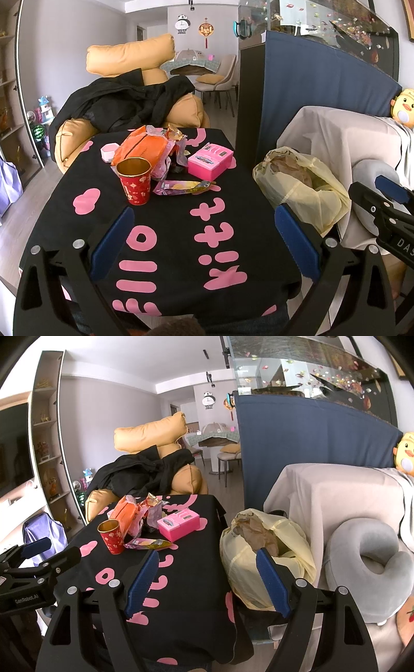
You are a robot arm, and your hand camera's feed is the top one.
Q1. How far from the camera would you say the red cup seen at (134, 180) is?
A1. 307 mm

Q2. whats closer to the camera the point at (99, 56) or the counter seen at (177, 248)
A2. The counter seen at (177, 248)

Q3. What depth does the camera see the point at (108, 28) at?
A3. 2384 mm

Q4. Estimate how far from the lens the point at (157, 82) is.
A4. 1001 mm

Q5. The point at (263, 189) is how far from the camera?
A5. 430 mm

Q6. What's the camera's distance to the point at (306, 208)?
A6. 349 mm

